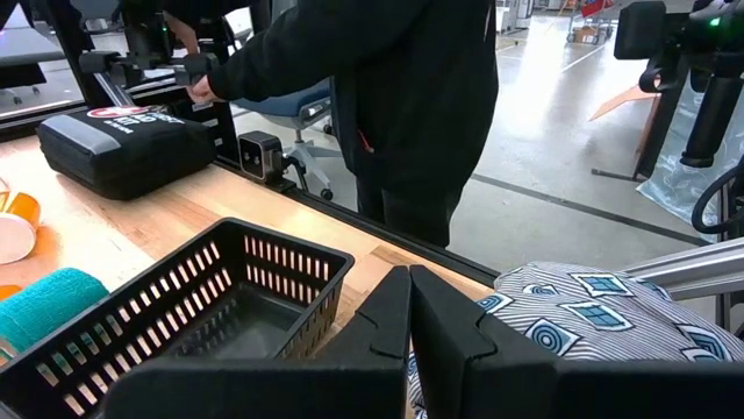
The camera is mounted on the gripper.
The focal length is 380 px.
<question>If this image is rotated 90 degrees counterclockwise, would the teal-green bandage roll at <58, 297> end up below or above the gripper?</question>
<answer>Below.</answer>
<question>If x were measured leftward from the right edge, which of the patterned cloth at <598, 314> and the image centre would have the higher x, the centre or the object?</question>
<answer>The centre.</answer>
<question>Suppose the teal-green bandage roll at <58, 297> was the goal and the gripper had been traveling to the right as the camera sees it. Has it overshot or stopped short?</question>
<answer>Overshot.</answer>
